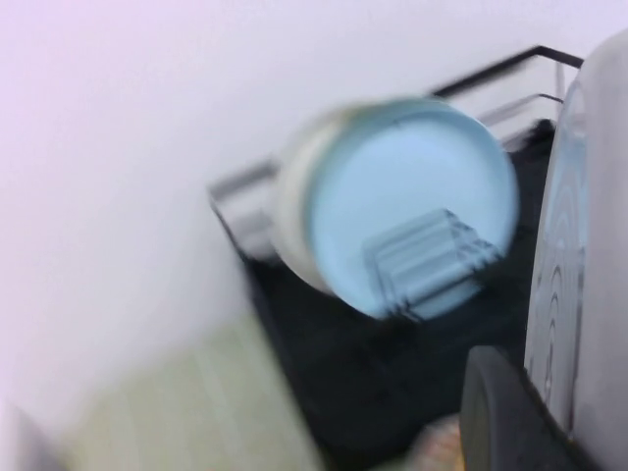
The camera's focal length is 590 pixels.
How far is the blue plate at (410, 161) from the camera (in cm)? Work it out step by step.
Physical size ≈ 19.1 cm
Edge pixels: (311, 247), (501, 148)
Apparent size = √((501 - 311)² + (247 - 148)²) = 214 px
Depth = focal length · physical size / apparent size = 590 · 19.1 / 214 = 52.7 cm
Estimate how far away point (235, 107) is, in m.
0.619
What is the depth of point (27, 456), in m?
0.658
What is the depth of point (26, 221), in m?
0.597
